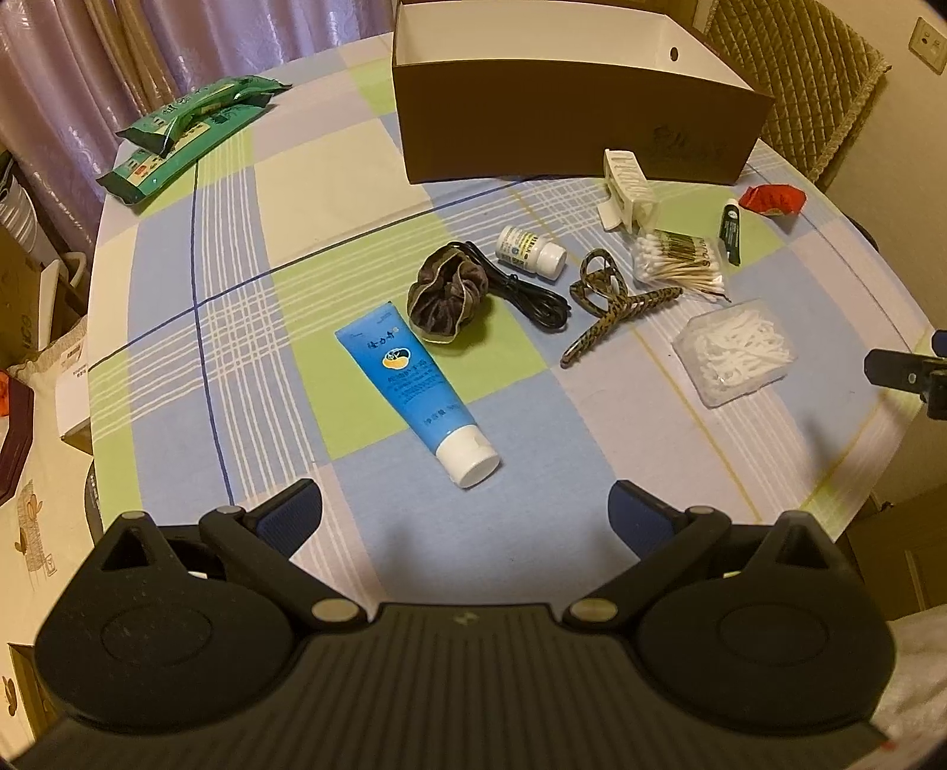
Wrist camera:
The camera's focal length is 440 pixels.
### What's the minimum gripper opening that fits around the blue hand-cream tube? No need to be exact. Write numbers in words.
three centimetres

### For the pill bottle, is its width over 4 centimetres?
nope

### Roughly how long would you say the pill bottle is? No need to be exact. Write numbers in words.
five centimetres

